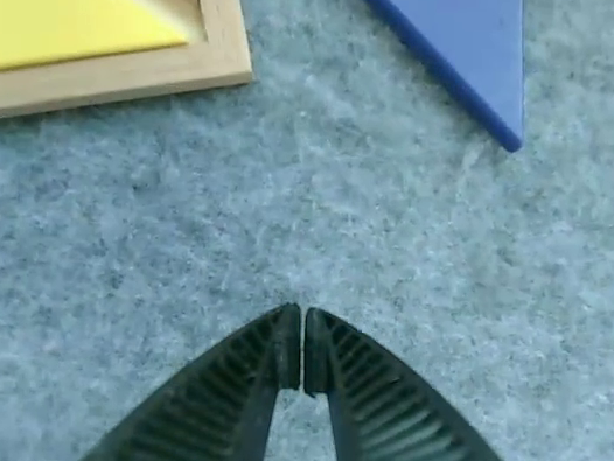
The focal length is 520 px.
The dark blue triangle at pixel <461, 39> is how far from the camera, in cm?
14.8 cm
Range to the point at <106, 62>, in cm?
14.3 cm
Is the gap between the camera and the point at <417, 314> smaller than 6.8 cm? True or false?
false
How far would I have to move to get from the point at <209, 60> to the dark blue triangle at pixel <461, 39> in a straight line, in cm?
7.1 cm
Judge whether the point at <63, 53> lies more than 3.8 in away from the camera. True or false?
true
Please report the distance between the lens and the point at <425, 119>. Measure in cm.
15.3 cm
